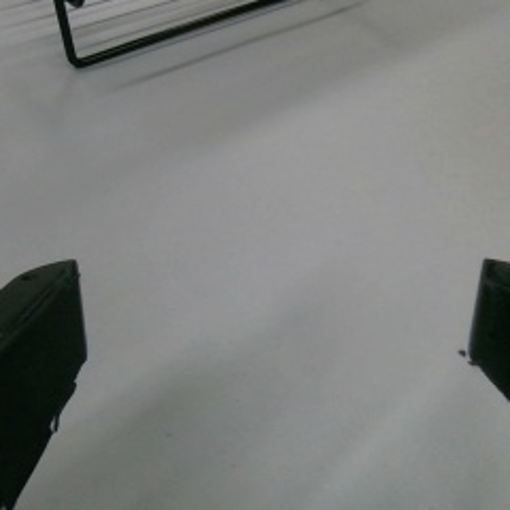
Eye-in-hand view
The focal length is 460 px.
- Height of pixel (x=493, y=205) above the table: 0.0 in
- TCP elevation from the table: 1.5 in
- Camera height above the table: 5.2 in
